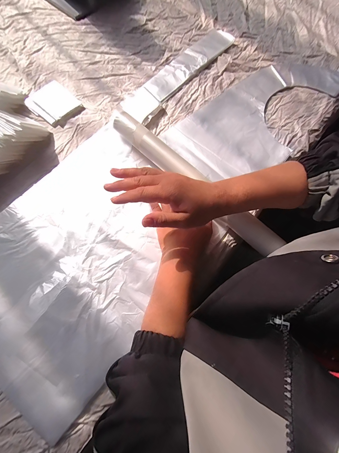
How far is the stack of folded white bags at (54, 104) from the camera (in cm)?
43.2
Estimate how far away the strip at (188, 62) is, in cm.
47.0
